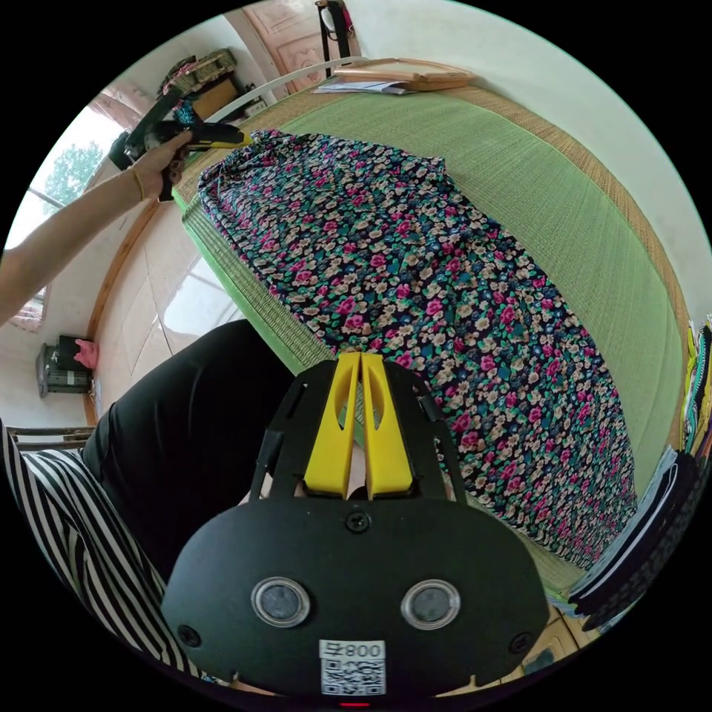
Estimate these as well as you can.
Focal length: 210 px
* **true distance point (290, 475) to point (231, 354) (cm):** 21
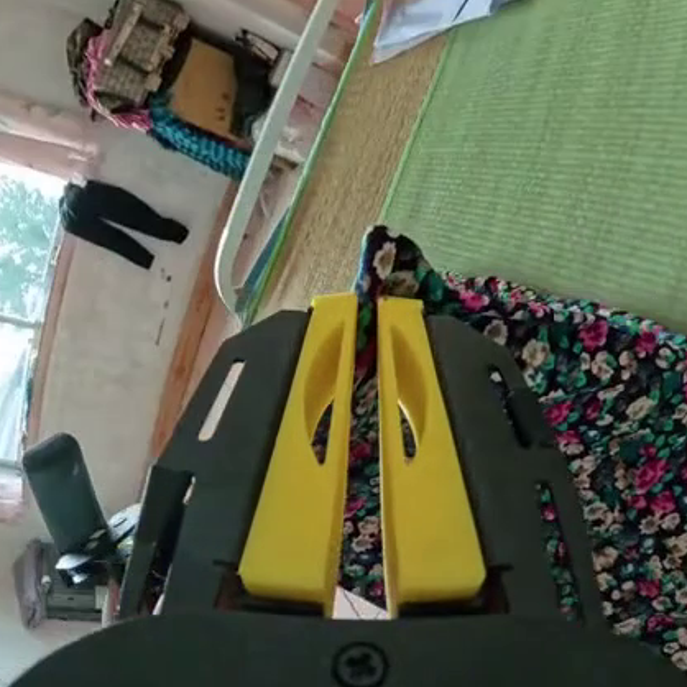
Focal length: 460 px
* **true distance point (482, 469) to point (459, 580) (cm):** 2
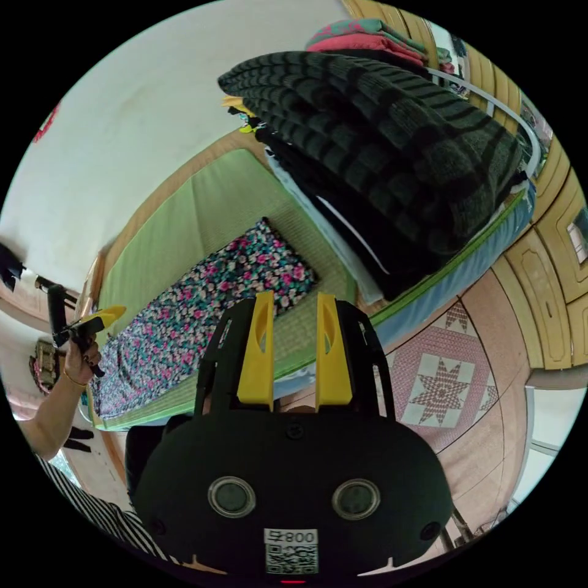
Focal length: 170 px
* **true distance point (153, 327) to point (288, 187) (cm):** 47
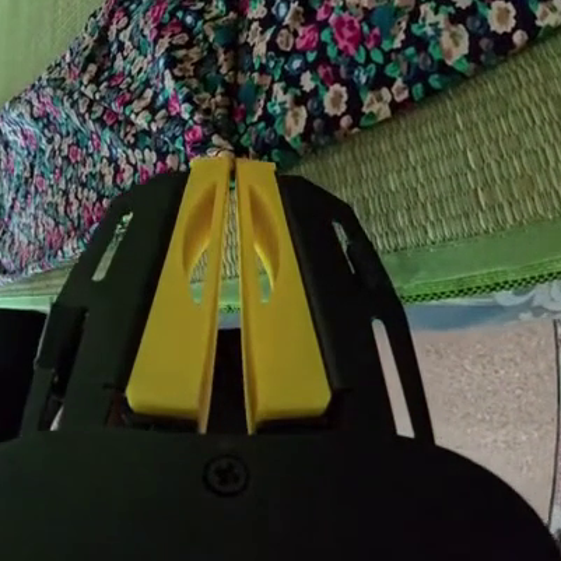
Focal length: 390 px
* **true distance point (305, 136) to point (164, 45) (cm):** 12
